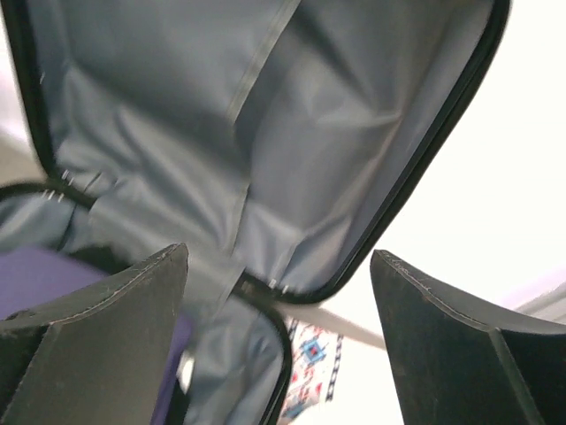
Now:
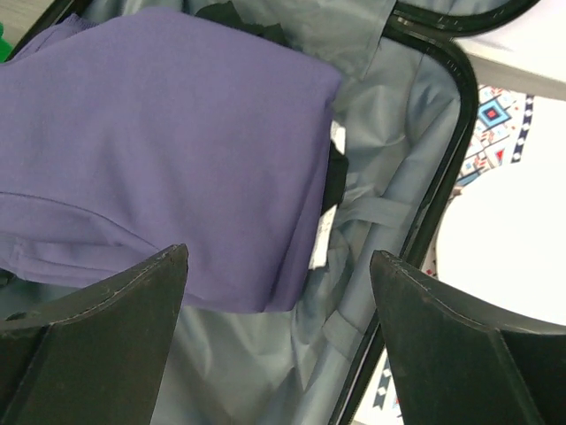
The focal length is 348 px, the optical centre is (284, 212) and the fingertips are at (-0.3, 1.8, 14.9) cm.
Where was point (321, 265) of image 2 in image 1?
out of view
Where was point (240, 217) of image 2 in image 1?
out of view
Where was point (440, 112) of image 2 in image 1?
[269, 363]
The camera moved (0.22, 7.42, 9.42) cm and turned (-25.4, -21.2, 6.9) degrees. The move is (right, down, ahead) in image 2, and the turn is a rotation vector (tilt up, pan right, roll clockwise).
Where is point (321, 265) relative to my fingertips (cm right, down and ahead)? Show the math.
Match in image 1: out of view, so can't triangulate
Estimated depth ≈ 33.5 cm
Right of the camera = (x - centre x) * depth / focal length = (321 - 284) * 33.5 / 348 = 3.6 cm
Down from the camera = (y - centre y) * depth / focal length = (265 - 212) * 33.5 / 348 = 5.1 cm
From the fingertips = (right, down, depth) - fingertips = (3.6, 5.1, 33.5) - (-0.3, 1.8, 14.9) = (3.9, 3.3, 18.6) cm
If I closed now, would that point be between the fingertips? no
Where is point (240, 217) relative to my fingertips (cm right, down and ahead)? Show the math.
Match in image 1: out of view, so can't triangulate
Estimated depth ≈ 28.1 cm
Right of the camera = (x - centre x) * depth / focal length = (240 - 284) * 28.1 / 348 = -3.6 cm
Down from the camera = (y - centre y) * depth / focal length = (217 - 212) * 28.1 / 348 = 0.4 cm
From the fingertips = (right, down, depth) - fingertips = (-3.6, 0.4, 28.1) - (-0.3, 1.8, 14.9) = (-3.3, -1.4, 13.2) cm
If I closed now, would that point be between the fingertips? no
